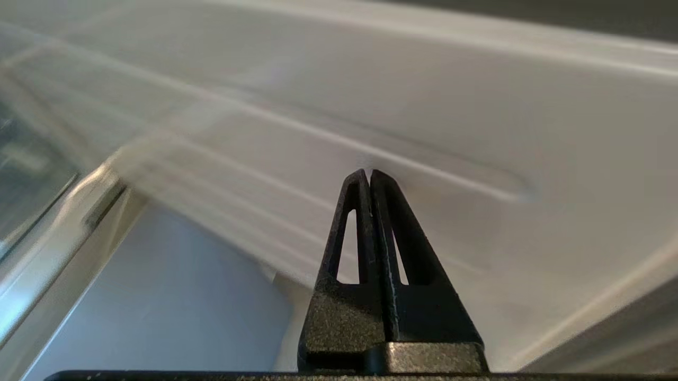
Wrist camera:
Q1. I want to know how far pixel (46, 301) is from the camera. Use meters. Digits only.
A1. 0.416

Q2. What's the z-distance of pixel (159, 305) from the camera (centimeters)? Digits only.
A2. 57.2

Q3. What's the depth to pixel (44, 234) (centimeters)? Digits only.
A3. 43.8

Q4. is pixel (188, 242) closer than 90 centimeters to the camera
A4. yes

